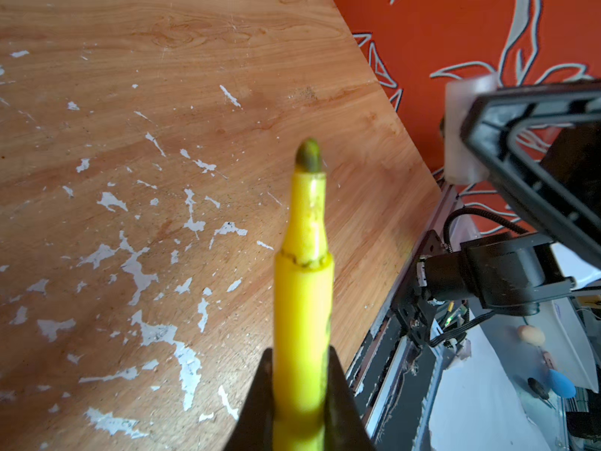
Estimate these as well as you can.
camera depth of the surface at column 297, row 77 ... 0.355 m
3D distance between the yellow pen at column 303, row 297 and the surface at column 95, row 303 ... 0.166 m
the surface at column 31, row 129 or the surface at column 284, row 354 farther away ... the surface at column 31, row 129
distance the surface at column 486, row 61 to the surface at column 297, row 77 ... 0.388 m
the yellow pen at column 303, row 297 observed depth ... 0.063 m
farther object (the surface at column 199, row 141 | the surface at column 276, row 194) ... the surface at column 276, row 194
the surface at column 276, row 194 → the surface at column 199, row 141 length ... 0.090 m
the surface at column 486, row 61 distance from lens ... 0.479 m
